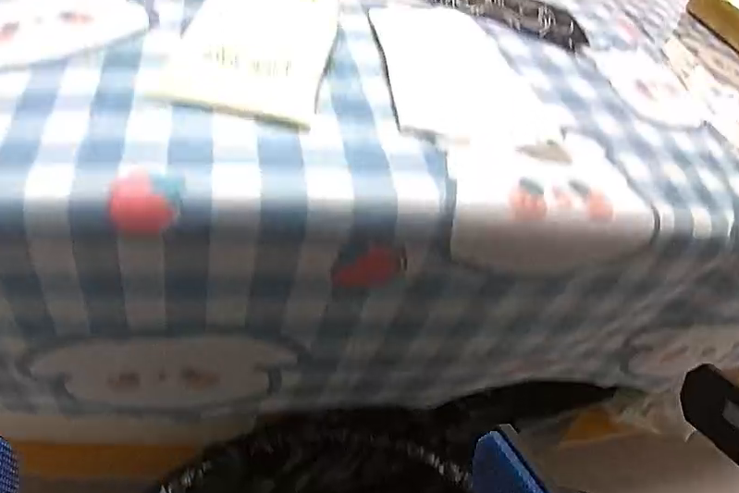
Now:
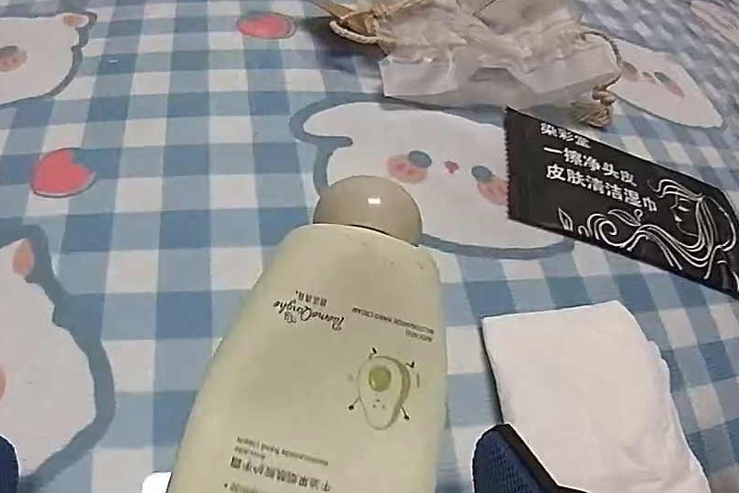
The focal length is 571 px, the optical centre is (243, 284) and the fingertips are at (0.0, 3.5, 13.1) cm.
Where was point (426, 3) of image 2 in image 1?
out of view
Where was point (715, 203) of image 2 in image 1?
[558, 12]
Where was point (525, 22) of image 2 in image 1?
out of view
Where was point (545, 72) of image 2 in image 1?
out of view
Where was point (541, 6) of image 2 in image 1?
out of view
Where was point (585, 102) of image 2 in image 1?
out of view
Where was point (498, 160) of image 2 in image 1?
out of view
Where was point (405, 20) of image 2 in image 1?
out of view
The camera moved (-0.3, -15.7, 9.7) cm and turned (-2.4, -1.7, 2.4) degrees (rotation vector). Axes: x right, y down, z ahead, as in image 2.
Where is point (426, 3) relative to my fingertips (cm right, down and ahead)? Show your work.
Same point in image 1: out of view, so can't triangulate
Depth by eye ≈ 20.7 cm
Right of the camera ≈ 7.6 cm
Down from the camera ≈ -11.6 cm
Offset = (right, down, depth) - fingertips = (7.6, -11.6, 20.7) - (0.0, 3.5, 13.1) = (7.6, -15.1, 7.6) cm
Is that point where the fingertips would close? no
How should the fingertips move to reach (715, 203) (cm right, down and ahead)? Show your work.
Same point in image 1: (558, 12)
Lens distortion: too large to triangulate
Depth by eye ≈ 18.1 cm
Right of the camera ≈ 20.4 cm
Down from the camera ≈ -3.5 cm
Offset = (right, down, depth) - fingertips = (20.4, -3.5, 18.1) - (0.0, 3.5, 13.1) = (20.4, -7.0, 5.0) cm
Is that point where the fingertips would close? no
